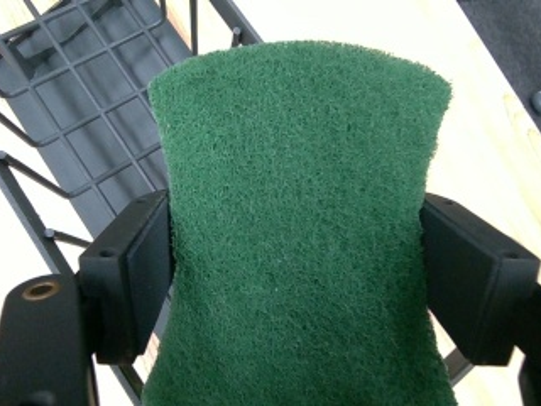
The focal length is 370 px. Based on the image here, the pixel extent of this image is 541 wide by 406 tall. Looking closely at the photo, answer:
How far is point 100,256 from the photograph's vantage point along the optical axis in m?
0.067

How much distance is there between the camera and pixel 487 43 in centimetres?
113.5

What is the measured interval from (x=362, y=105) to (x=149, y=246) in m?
0.055

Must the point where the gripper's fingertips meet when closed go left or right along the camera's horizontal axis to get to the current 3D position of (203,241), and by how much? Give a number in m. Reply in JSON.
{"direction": "left", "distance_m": 0.021}

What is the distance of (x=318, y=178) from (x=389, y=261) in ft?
0.080

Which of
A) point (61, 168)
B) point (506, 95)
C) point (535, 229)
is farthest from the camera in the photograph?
point (506, 95)

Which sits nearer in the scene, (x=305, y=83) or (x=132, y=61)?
(x=305, y=83)

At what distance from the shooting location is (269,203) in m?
0.081

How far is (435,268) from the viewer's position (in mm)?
84

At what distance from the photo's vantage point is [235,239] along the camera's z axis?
81 mm

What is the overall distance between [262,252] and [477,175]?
22.3 cm

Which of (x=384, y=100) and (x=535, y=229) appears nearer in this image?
(x=384, y=100)

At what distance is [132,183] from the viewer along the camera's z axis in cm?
19.8

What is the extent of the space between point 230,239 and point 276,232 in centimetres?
1.0

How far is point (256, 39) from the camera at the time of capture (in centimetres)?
12.8

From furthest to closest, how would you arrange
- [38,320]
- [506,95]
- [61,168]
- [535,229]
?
[506,95] > [535,229] > [61,168] > [38,320]

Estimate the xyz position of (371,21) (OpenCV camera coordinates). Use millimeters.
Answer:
(71, -129, 261)

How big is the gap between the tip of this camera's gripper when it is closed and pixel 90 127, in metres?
0.134

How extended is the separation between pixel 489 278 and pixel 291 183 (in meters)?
0.042

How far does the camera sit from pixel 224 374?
0.259 feet

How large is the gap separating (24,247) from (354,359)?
0.183 metres

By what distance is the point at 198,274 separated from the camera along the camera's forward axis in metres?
0.083

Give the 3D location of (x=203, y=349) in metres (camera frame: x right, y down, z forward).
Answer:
(-0.015, 0.032, 0.080)

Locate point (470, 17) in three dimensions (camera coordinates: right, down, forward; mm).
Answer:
(618, -572, 1144)

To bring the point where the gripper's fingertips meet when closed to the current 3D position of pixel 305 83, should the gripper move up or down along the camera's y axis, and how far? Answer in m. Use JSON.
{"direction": "up", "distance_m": 0.033}

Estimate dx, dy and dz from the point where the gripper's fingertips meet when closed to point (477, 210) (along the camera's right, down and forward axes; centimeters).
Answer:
(13.1, -0.1, 13.2)

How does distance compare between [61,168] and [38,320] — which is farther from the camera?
[61,168]
